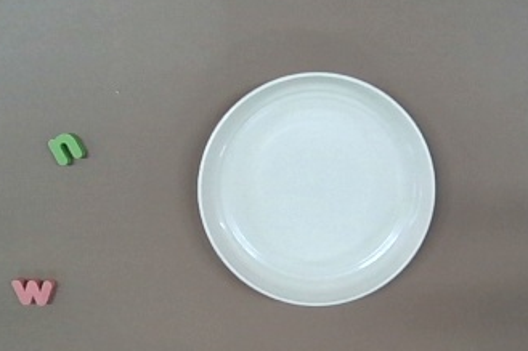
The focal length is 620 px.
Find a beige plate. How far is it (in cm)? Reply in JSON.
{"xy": [318, 186], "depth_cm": 53.6}
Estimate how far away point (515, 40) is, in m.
0.511
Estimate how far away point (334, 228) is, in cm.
54.6
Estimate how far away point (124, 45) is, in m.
0.510
